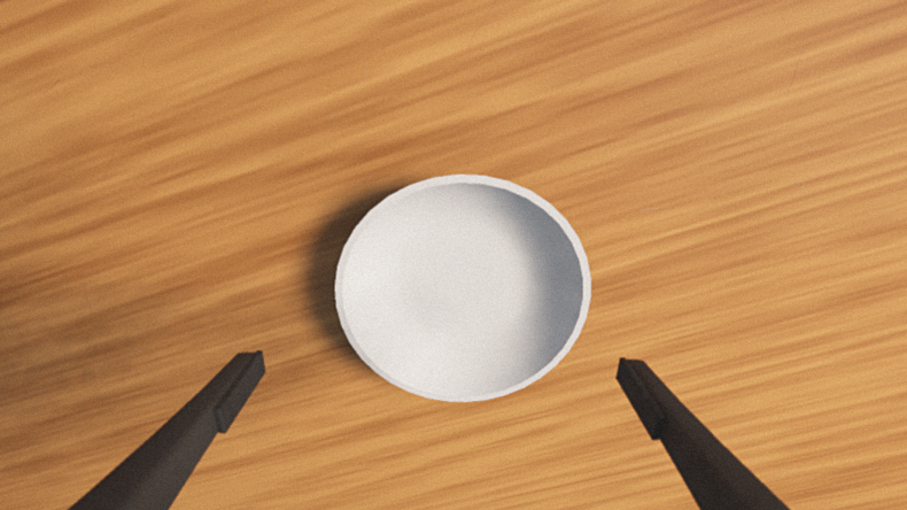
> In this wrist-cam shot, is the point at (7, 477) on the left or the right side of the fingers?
left
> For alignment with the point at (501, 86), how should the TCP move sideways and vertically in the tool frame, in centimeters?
2 right / 8 up
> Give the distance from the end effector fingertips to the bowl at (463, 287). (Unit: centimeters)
7
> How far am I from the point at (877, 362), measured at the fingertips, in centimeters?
24
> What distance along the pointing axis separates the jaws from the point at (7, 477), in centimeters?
8
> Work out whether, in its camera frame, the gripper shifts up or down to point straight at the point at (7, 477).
down
